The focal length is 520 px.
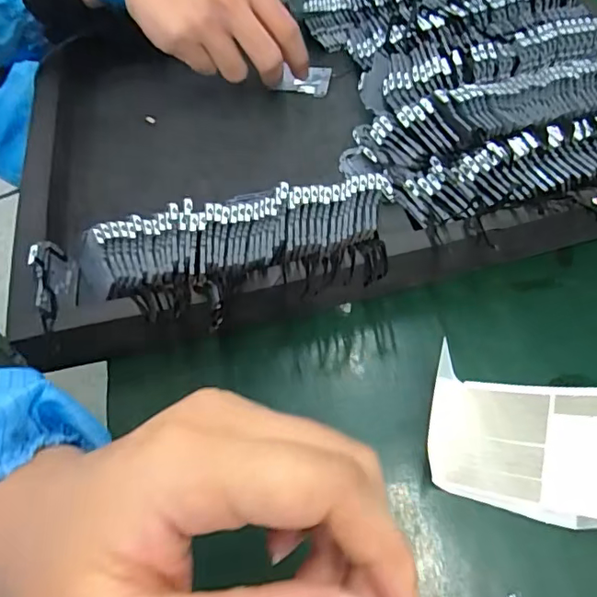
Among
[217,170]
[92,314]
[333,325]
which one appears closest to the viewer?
[92,314]

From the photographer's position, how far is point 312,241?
0.972 ft

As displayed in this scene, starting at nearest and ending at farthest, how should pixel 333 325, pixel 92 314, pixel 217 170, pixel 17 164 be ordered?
pixel 92 314
pixel 333 325
pixel 217 170
pixel 17 164

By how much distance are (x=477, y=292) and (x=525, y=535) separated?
0.443ft

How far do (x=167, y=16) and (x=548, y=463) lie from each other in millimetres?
338

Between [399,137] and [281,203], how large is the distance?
96 millimetres

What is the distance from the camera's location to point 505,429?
10.08 inches

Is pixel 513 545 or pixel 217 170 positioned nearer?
pixel 513 545

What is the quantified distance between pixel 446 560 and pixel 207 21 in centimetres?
32.9

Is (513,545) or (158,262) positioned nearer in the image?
(513,545)

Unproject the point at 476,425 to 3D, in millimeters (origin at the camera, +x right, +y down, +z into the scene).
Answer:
(91, 65, 265)

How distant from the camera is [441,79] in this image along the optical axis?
0.349 metres

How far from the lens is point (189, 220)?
12.08 inches

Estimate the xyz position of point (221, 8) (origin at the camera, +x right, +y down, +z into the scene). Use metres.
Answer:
(-0.048, -0.181, 0.323)

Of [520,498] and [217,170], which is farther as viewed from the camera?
[217,170]

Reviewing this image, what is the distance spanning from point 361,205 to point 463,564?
0.190m

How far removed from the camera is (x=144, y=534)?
0.140 m

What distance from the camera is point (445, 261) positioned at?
30.0 cm

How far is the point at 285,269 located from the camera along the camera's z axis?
0.292 m

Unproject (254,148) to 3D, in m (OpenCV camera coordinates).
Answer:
(-0.032, -0.112, 0.389)

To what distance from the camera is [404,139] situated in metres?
0.336

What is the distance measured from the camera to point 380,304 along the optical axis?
0.317m
